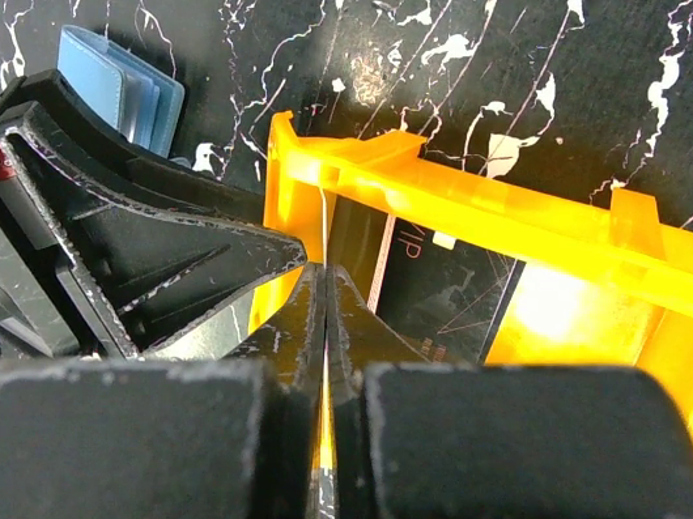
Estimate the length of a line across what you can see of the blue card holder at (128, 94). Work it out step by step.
True span ≈ 7.7 cm
Opposite edges: (59, 53), (176, 125)
Apparent span = sqrt((176 - 59)^2 + (125 - 53)^2) = 137 px
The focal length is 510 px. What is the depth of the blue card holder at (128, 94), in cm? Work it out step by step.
Distance = focal length * true span / apparent span = 510 * 7.7 / 137 = 28.7 cm
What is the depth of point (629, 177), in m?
0.197
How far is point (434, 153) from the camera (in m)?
0.227
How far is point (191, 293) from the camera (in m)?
0.211
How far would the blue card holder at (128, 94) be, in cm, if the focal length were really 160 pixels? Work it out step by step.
Distance = focal length * true span / apparent span = 160 * 7.7 / 137 = 9.0 cm
